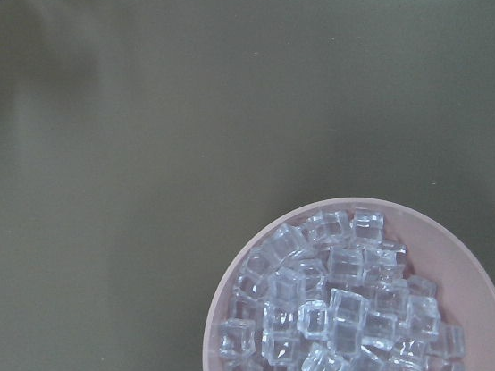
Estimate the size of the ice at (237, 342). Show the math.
True size ≈ 2.7 cm
Edge pixels: (237, 319), (237, 358)
Apparent size = 358 - 319 = 39 px
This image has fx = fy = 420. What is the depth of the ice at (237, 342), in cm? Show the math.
Distance = focal length × true size / apparent size = 420 × 2.7 / 39 = 29.1 cm
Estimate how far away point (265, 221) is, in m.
0.374
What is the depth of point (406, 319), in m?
0.302
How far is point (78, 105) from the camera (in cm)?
38.7
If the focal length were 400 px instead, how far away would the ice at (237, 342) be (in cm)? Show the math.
Distance = focal length × true size / apparent size = 400 × 2.7 / 39 = 27.7 cm
